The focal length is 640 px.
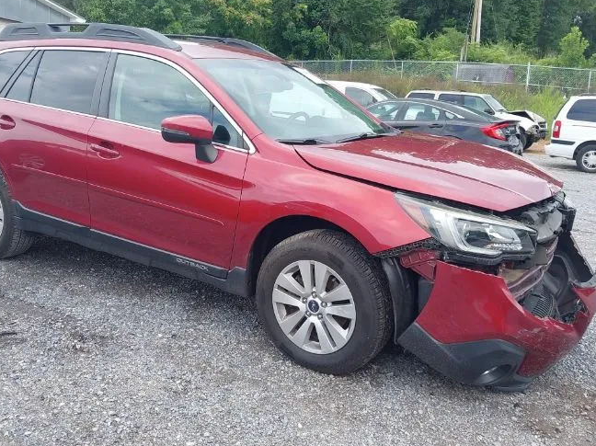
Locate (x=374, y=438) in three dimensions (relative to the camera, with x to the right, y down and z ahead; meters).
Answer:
(0.35, 0.98, 2.94)

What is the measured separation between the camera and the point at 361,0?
36.8 m

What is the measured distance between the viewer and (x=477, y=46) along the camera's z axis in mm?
31005

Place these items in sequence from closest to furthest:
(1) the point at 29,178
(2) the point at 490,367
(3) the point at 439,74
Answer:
(2) the point at 490,367
(1) the point at 29,178
(3) the point at 439,74

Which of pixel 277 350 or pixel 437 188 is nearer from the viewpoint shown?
pixel 437 188

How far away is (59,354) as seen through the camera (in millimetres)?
3561

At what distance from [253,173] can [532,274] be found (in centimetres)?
154

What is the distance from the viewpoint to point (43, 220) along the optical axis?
456 cm

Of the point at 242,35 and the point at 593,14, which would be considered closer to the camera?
the point at 242,35

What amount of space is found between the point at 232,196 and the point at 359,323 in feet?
3.30

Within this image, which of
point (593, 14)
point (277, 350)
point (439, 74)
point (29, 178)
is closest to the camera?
point (277, 350)

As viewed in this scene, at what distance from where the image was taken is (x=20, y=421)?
2.92 m

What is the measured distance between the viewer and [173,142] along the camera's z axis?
372 cm

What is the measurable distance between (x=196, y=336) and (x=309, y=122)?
150cm

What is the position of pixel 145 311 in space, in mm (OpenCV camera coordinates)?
(-1005, 582, 4203)

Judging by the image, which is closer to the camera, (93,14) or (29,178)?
(29,178)

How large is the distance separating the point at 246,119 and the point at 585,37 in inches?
2328

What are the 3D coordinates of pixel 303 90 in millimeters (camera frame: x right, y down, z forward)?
(34, -912, 4407)

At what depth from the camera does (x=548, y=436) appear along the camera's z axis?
304 cm

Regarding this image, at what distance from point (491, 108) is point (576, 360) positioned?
48.2 feet

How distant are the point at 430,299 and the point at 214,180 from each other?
4.56 feet

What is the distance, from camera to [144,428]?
2.91 meters

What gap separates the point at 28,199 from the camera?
459 centimetres
